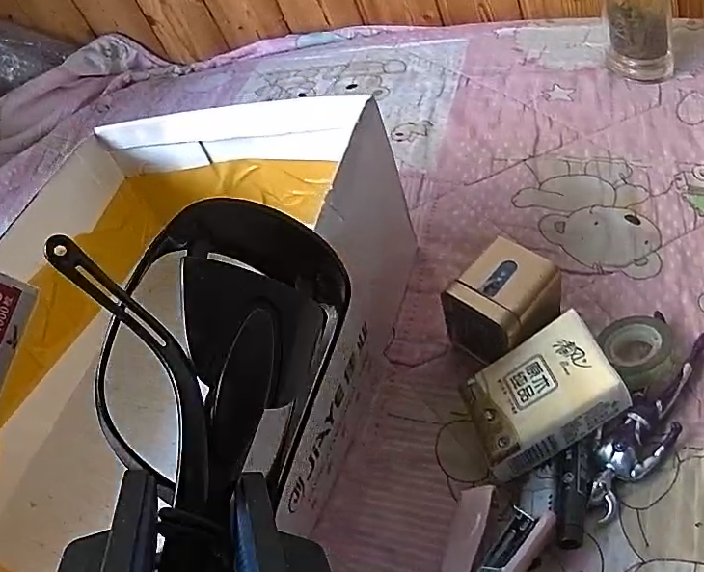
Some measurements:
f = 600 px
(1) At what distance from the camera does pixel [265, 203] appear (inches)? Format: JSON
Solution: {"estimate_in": 16.4}
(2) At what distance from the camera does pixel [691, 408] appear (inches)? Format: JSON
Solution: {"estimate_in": 10.9}
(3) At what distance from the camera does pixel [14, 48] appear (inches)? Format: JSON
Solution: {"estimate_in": 27.2}
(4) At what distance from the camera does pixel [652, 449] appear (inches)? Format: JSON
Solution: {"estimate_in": 10.3}
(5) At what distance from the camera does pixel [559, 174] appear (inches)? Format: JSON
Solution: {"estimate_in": 16.4}
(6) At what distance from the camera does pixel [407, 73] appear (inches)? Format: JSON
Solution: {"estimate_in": 22.1}
